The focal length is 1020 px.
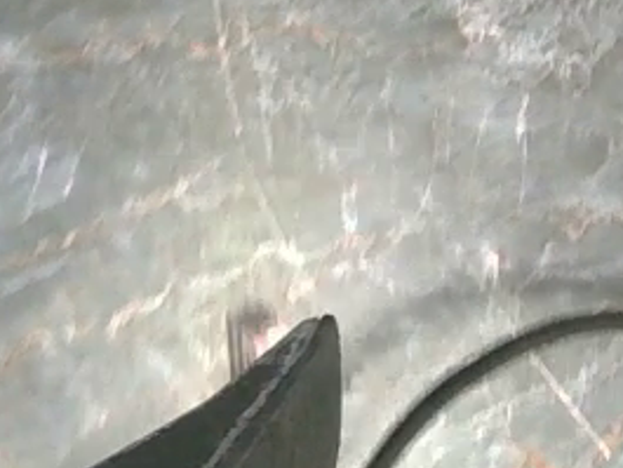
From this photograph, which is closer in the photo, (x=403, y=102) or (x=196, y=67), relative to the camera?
(x=196, y=67)

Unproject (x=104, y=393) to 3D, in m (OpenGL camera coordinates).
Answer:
(-0.045, -0.036, -0.246)

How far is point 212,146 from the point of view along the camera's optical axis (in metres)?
0.244

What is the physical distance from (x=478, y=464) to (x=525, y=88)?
0.108 m

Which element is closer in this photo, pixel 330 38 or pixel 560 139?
pixel 330 38

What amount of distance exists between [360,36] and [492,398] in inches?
4.28

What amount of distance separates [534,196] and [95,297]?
11.8 centimetres

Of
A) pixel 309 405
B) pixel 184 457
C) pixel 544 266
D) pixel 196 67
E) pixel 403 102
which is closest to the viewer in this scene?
pixel 184 457

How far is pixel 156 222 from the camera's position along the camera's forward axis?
243 mm

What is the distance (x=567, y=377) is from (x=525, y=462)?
0.028m

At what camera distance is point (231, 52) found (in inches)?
9.53

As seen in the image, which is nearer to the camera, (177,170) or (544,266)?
(177,170)

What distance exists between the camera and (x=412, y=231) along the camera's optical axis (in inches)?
10.53

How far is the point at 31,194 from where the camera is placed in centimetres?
23.2

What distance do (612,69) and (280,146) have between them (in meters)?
0.101

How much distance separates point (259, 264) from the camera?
254 millimetres

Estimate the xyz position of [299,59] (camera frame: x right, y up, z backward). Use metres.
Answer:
(-0.002, 0.042, -0.248)

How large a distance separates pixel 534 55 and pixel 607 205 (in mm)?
52

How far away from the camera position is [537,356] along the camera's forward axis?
0.952ft

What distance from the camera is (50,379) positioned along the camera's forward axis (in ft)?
0.791

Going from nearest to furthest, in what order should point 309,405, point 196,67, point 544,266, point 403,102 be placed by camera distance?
point 309,405 < point 196,67 < point 403,102 < point 544,266

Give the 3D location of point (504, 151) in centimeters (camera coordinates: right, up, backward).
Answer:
(5.3, 2.2, -27.3)

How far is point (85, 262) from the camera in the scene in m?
0.239
